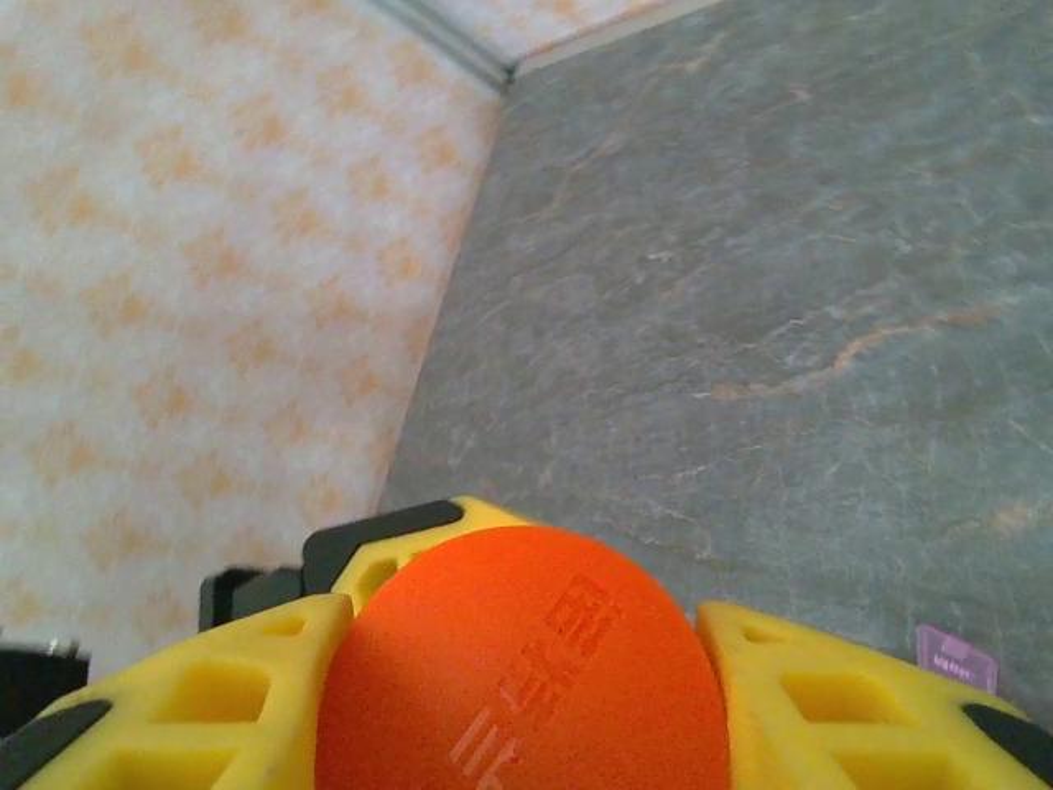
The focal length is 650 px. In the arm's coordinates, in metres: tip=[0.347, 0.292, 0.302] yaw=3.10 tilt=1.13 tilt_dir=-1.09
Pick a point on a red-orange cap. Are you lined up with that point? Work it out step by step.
Red-orange cap: at (519, 675)
Going straight down, the gripper lands at: (535, 631)
Gap right in the picture ≈ 0.011 m (measured parallel to the ground, though from here the point appears left of the landing spot)
Gap up in the picture ≈ -0.007 m
Picture right, in the arm's axes = (cos(yaw), sin(yaw)) = (cos(3.10), sin(3.10)) = (-0.999, 0.042)
Picture up, in the arm's axes = (-sin(yaw), cos(yaw)) = (-0.042, -0.999)
Move = gap right * picture right + gap up * picture up = 0.011 * (-0.999, 0.042) + (-0.007) * (-0.042, -0.999) = (-0.011, 0.007) m
Target = tip + move = (0.347, 0.292) + (-0.011, 0.007) = (0.336, 0.299) m
Distance to move = sqrt((-0.011)^2 + 0.007^2) = 0.013 m
Lined up (within 0.02 m)? 0.013 < 0.02, so yes
